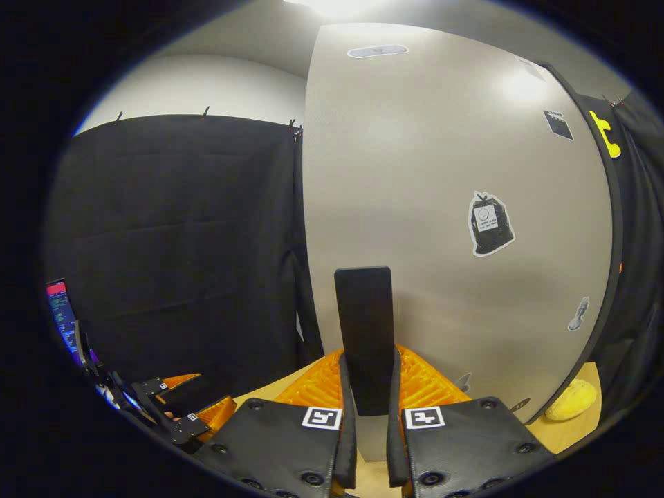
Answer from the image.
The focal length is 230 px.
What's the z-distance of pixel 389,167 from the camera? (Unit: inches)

7.2

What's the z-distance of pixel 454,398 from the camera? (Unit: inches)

2.4

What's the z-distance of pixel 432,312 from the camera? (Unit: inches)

6.9

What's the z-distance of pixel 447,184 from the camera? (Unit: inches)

6.2

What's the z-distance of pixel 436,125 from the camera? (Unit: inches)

6.1

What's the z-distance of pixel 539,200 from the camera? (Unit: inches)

4.5

